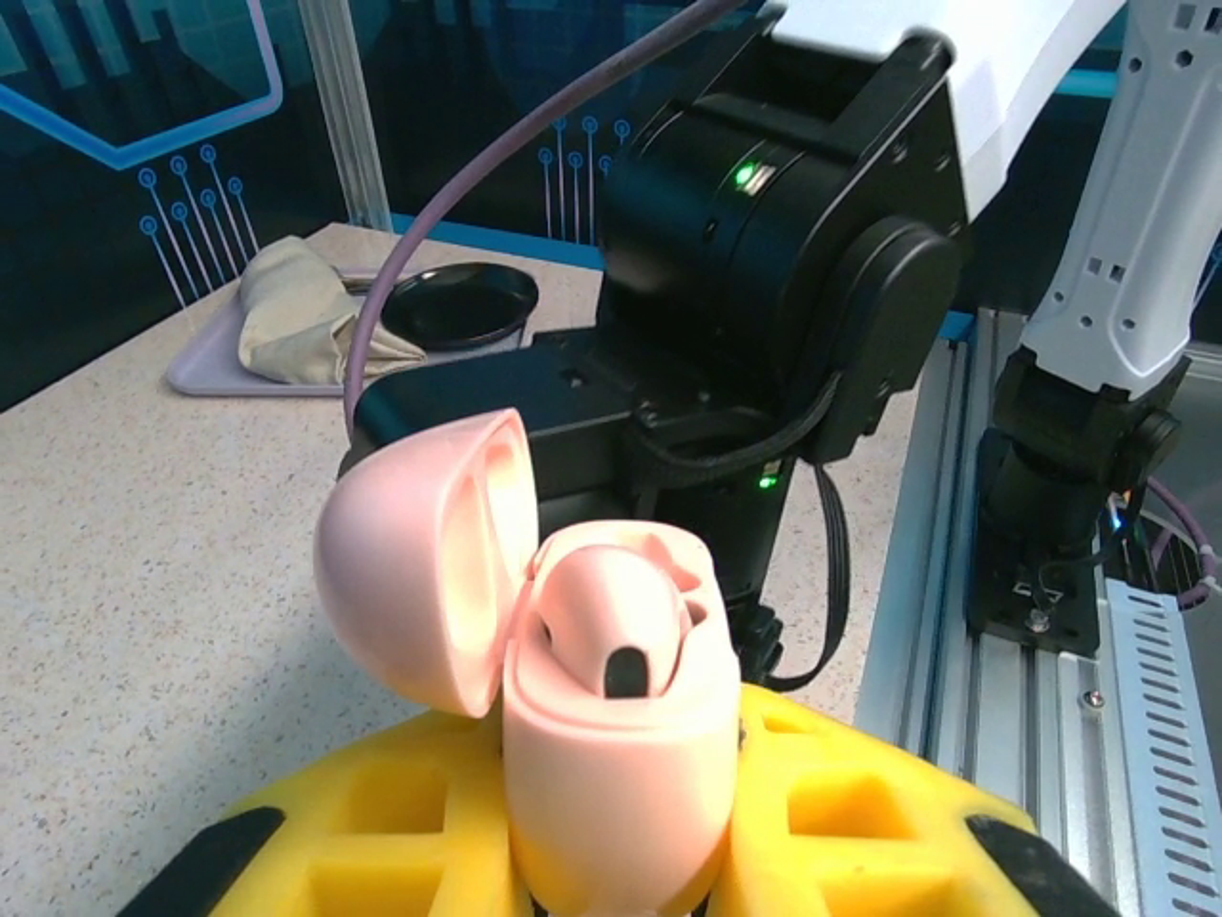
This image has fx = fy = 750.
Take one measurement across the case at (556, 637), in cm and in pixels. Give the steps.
Actual span ~ 4.5 cm
Edge pixels: (405, 440), (723, 855)
Span in pixels = sqrt((723 - 405)**2 + (855 - 440)**2) = 523 px
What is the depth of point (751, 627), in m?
0.24
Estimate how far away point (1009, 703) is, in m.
0.40
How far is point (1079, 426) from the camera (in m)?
0.40
